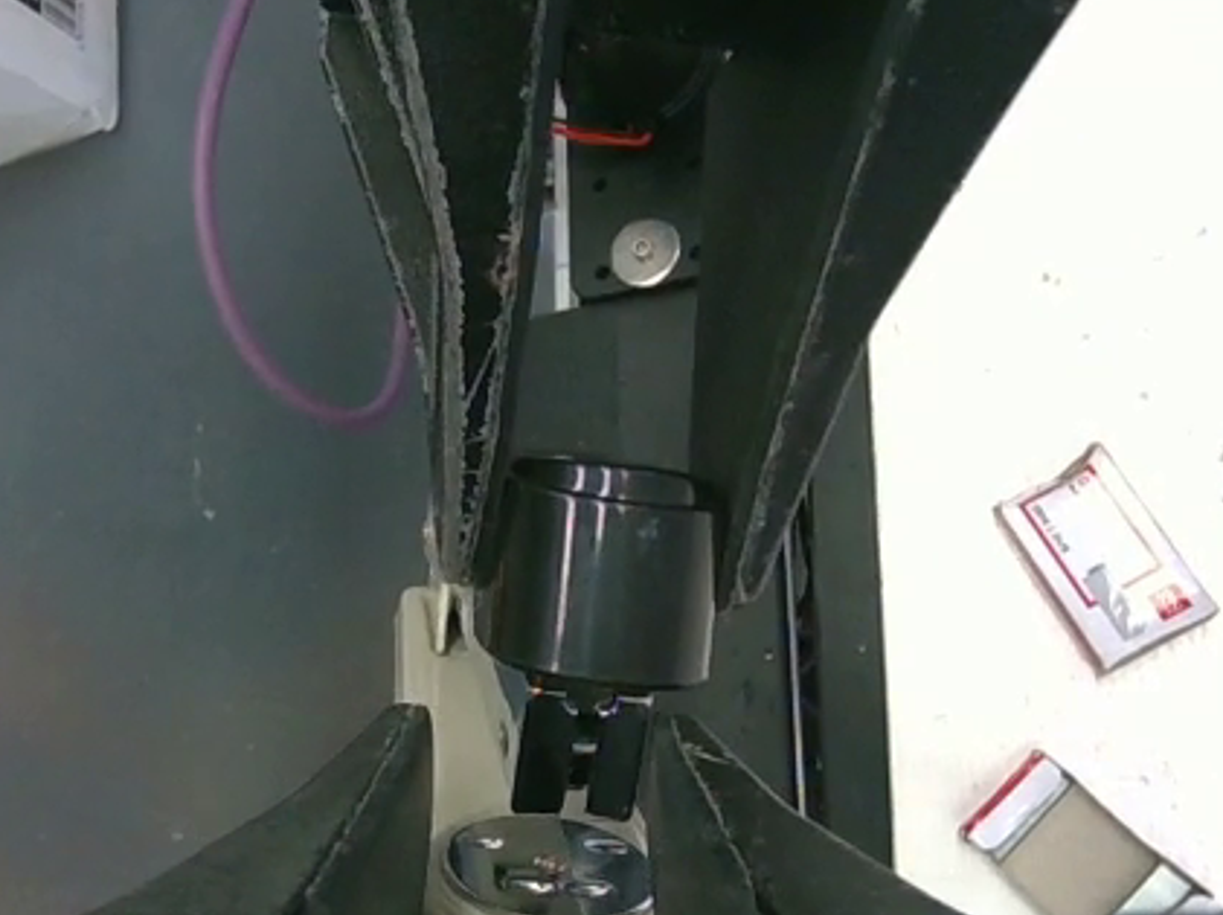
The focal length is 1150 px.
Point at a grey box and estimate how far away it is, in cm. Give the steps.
Location: (1082, 838)
Opposite edges: (1031, 905), (1118, 819)
Size in pixels = √((1118 - 1031)² + (905 - 819)²) = 122 px
Physical size ≈ 3.9 cm
Depth = focal length × physical size / size in pixels = 1150 × 3.9 / 122 = 36.8 cm
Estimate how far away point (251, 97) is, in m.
0.58
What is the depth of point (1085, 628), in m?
0.37
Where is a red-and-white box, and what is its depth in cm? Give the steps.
Location: (1105, 556)
Opposite edges: (1050, 479), (1161, 642)
Size in pixels = √((1161 - 1050)² + (642 - 479)²) = 197 px
Physical size ≈ 6.4 cm
Depth = focal length × physical size / size in pixels = 1150 × 6.4 / 197 = 37.4 cm
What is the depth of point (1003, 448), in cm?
40.5
